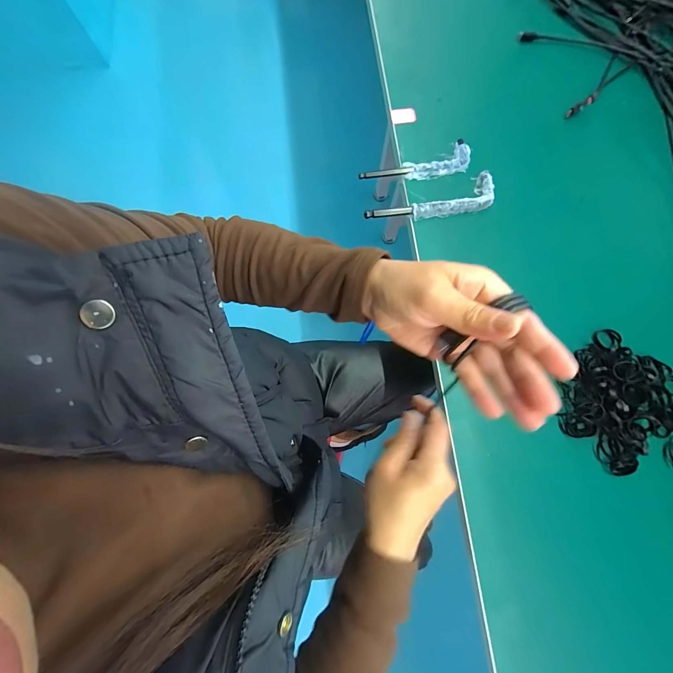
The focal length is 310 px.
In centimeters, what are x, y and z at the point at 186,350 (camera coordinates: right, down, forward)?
(-6.2, 0.6, 13.1)

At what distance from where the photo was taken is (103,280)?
0.118m

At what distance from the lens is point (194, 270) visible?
129 mm

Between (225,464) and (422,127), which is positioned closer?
(225,464)

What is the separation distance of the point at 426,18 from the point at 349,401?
655 millimetres

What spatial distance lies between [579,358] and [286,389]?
37.2 centimetres

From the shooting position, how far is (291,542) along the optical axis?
194 millimetres

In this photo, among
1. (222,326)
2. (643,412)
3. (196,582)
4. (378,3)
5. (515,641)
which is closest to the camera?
(222,326)

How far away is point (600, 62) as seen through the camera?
47.4 cm

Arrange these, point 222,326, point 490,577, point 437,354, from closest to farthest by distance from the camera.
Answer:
1. point 222,326
2. point 437,354
3. point 490,577

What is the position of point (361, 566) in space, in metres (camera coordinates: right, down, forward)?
(0.021, 0.185, 0.253)

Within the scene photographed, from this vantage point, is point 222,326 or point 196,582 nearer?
point 222,326

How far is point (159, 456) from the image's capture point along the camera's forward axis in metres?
0.158

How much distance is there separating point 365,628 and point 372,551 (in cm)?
4.9

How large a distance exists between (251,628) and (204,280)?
0.583ft

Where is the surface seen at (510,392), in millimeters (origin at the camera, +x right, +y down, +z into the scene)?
(116, 37, 208)

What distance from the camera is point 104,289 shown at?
11.9 centimetres

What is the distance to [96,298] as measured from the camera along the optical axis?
11.9 centimetres

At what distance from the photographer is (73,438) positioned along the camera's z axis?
0.123m

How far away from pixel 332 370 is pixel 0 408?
43.4cm

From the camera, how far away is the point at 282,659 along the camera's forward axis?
172 millimetres

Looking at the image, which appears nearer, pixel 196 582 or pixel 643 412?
pixel 196 582

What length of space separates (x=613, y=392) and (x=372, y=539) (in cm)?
31.8
